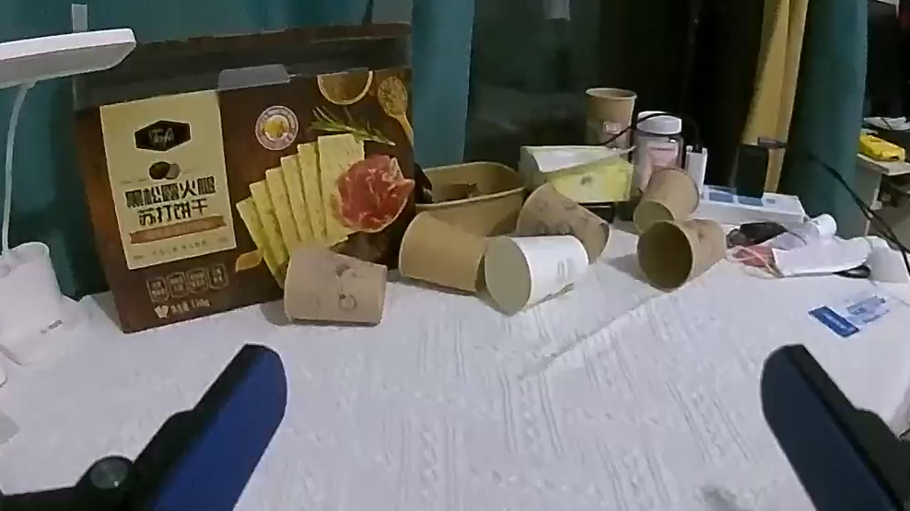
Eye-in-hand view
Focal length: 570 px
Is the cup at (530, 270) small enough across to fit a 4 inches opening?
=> yes
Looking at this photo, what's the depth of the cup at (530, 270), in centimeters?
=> Around 50.0 centimeters.
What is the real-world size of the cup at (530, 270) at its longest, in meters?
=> About 0.095 meters, I think.
